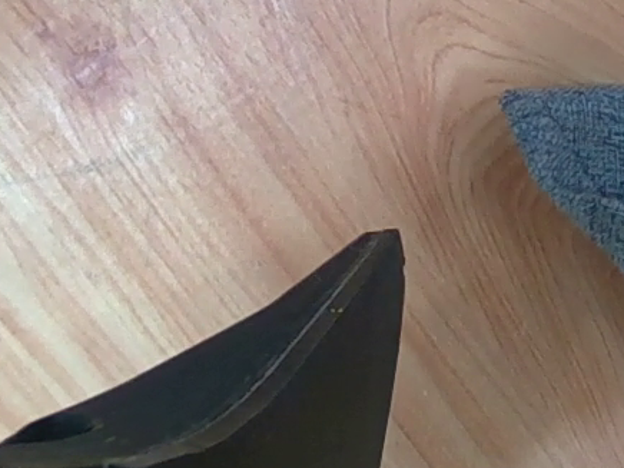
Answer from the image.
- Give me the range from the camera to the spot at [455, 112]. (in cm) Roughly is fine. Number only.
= 17
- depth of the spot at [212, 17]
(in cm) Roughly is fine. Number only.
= 17
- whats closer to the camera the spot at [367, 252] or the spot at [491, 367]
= spot at [367, 252]
